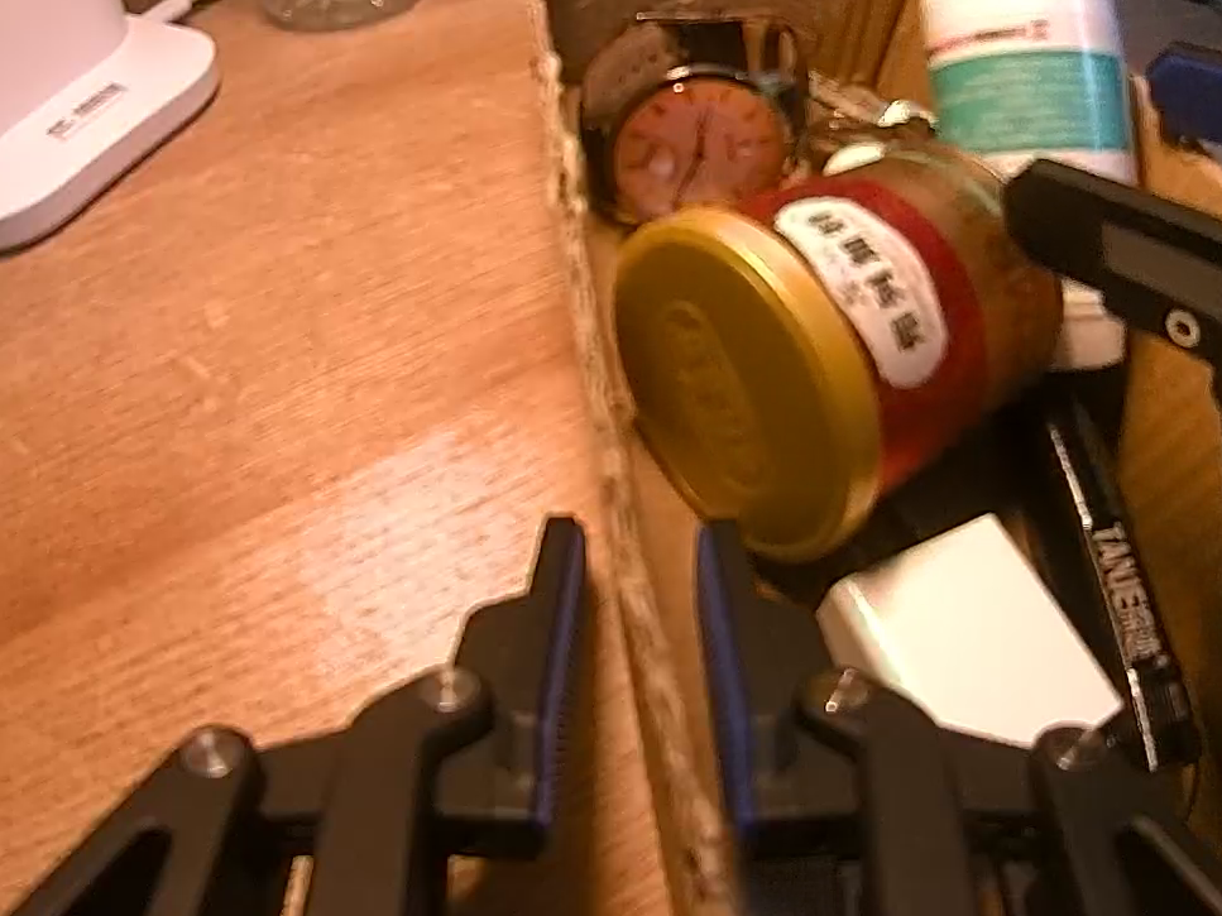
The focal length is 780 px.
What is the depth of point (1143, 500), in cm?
13.7
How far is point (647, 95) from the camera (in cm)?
15.6
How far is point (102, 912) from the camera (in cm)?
4.4
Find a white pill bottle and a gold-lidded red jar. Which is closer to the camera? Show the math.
White pill bottle: pixel (1026, 57), depth ≈ 12.2 cm
Gold-lidded red jar: pixel (809, 341), depth ≈ 9.7 cm
Depths: 9.7 < 12.2
Closer to the camera: gold-lidded red jar
